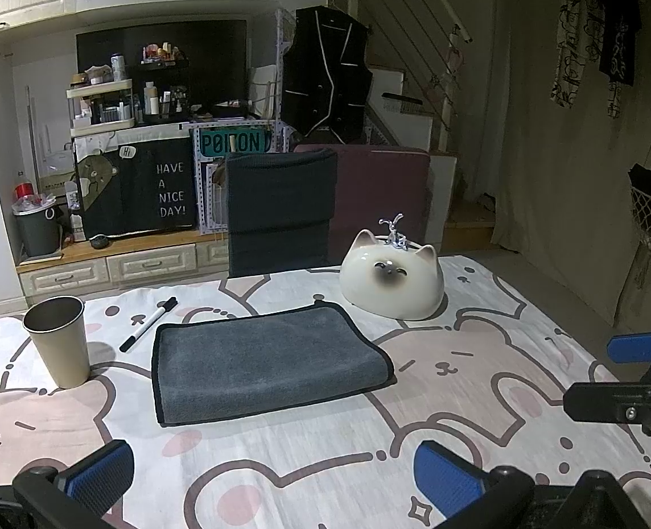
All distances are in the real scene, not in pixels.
What's the as-the-crow-flies distance from the spot at pixel (332, 240) to the spot at pixel (396, 108)? Answer: around 2.8 ft
Next: the spot at pixel (322, 152) or the spot at pixel (332, 240), which is closer to the camera? Answer: the spot at pixel (322, 152)
How far back from the lens is the spot at pixel (390, 58)? Answer: around 7.1 ft
Which is closer to where the photo was taken from, the spot at pixel (519, 70) or the spot at pixel (396, 108)? Answer: the spot at pixel (396, 108)
Relative to the camera, is the spot at pixel (502, 159) nearer than the spot at pixel (270, 490)? Answer: no
